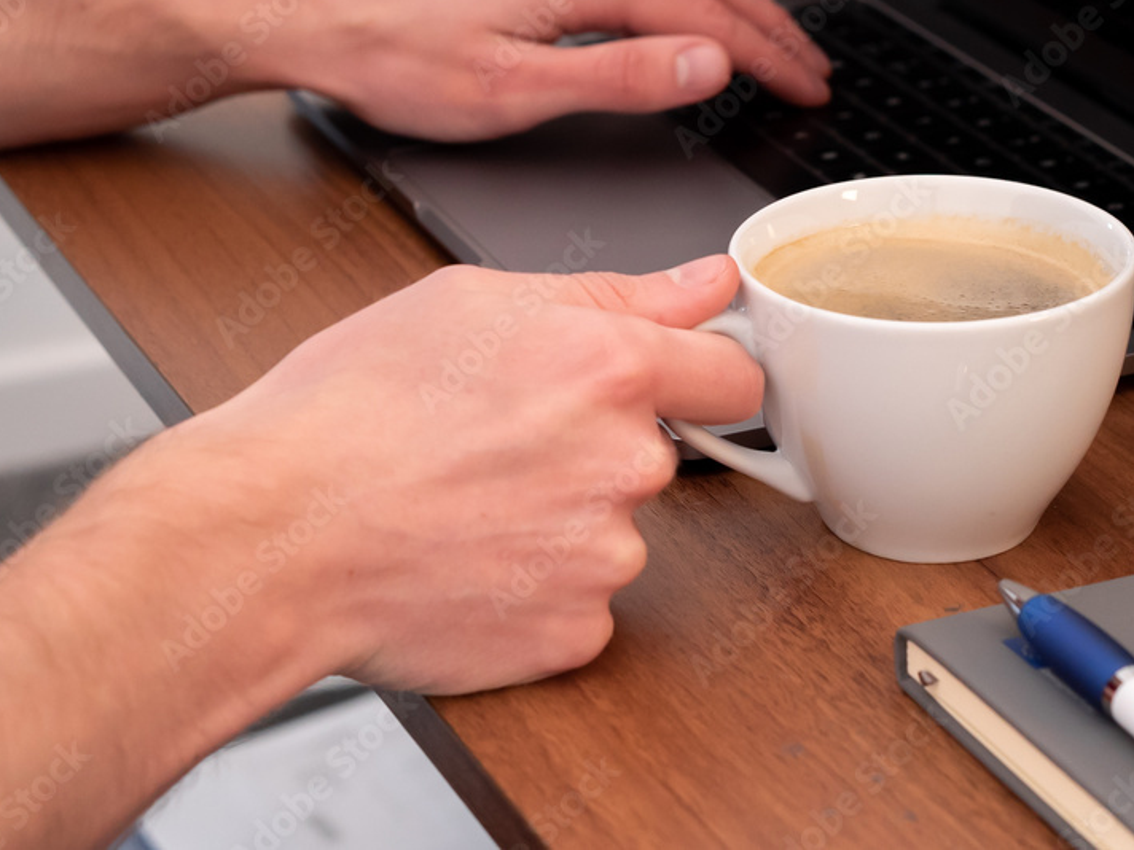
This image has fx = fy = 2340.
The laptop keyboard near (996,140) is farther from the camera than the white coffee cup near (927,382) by 7.2 inches.
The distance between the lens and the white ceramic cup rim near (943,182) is 21.4 inches.
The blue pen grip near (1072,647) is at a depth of 18.2 inches.
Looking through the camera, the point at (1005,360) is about 19.3 inches away.
